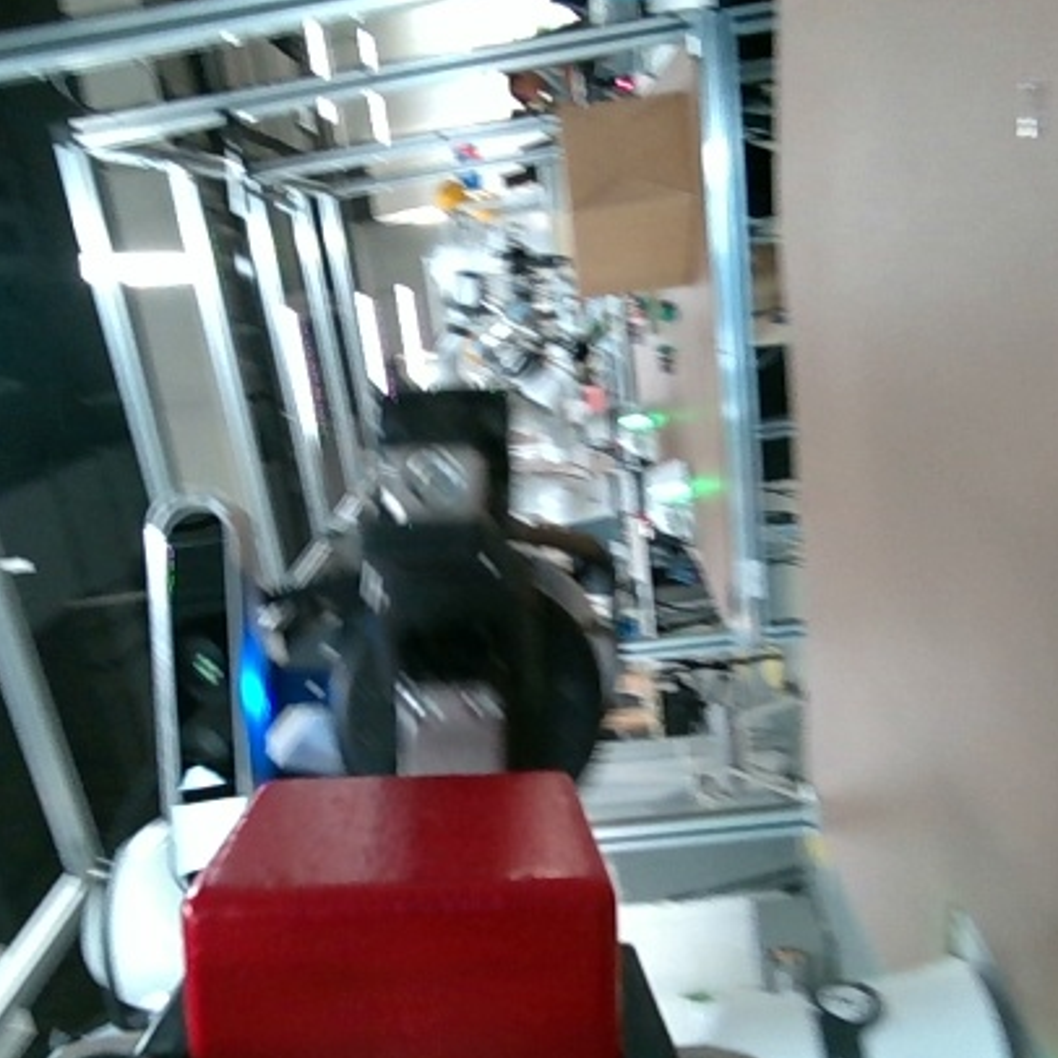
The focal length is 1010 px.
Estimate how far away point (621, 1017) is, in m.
0.129
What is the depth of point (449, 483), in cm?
25.4
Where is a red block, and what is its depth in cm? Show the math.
Position in the image: (400, 988)
Edges: (186, 1008), (616, 1008)
Size in the image = 616 − 186 = 430 px
Actual size ≈ 5.1 cm
Distance from the camera = focal length × actual size ÷ size in the image = 1010 × 5.1 ÷ 430 = 12.0 cm
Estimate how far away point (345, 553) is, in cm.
27.6
